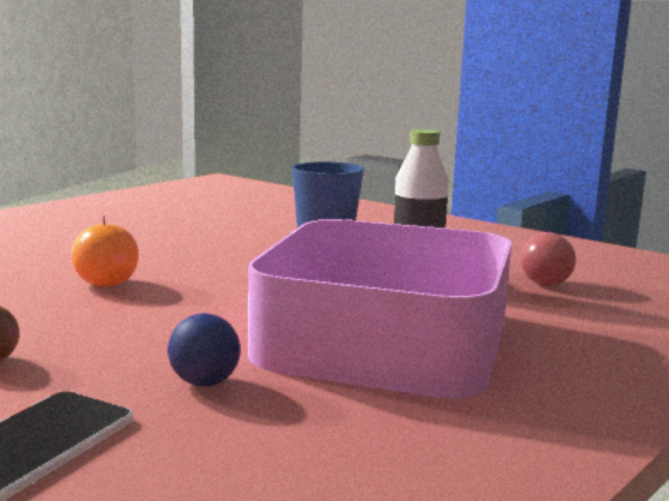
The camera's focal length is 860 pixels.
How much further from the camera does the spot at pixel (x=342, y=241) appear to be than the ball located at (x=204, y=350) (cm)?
24.7
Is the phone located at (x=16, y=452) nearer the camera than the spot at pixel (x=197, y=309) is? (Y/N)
Y.
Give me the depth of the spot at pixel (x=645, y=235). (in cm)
267.5
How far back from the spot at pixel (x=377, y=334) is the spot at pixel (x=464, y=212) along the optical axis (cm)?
157.9
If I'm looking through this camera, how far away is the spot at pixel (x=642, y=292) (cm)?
94.2
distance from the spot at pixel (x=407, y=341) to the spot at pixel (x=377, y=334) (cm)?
2.3
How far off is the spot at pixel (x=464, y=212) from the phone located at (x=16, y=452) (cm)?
180.5
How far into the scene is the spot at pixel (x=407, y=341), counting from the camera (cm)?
65.5
